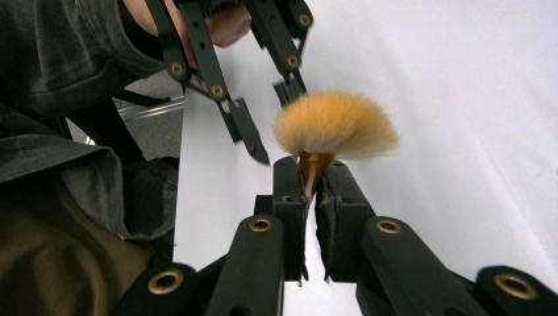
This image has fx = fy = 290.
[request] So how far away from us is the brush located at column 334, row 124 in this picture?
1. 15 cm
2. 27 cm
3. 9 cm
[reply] 3
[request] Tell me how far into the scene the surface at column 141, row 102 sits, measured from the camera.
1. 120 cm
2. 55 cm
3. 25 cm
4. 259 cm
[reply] 1
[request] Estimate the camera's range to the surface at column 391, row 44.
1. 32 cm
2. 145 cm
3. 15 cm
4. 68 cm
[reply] 1
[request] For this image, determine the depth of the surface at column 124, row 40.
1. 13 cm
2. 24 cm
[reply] 2
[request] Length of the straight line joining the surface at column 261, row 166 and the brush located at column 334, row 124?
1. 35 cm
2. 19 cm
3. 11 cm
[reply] 2
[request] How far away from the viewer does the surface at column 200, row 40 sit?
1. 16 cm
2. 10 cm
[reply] 1
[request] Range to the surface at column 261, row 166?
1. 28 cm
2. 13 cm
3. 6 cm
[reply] 1
